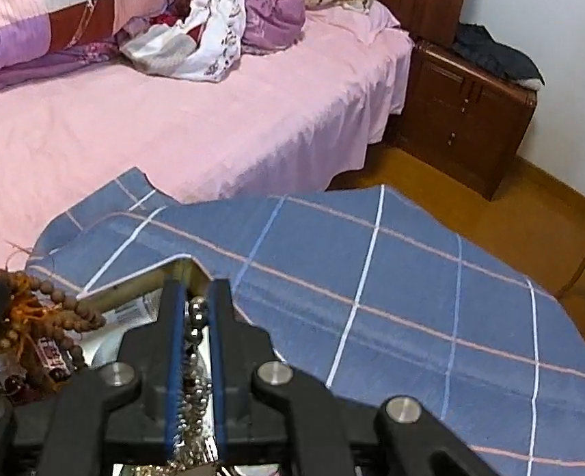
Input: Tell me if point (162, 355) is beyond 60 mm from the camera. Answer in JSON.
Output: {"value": true}
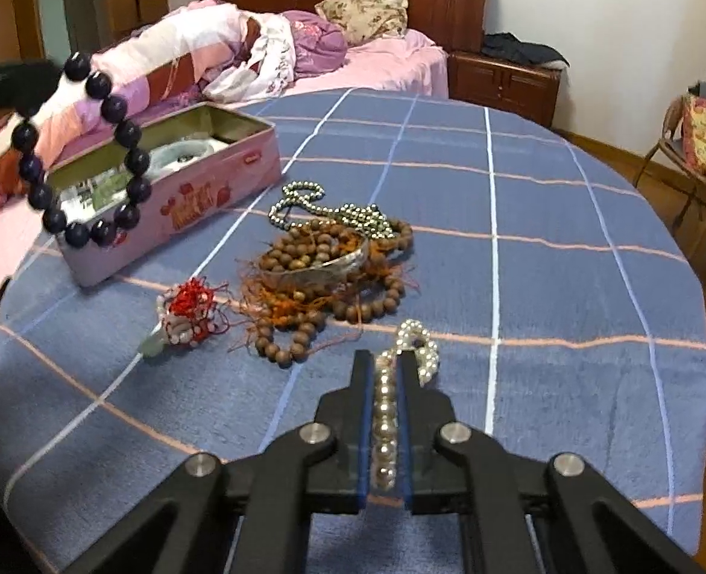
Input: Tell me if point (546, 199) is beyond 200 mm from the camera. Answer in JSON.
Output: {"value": true}
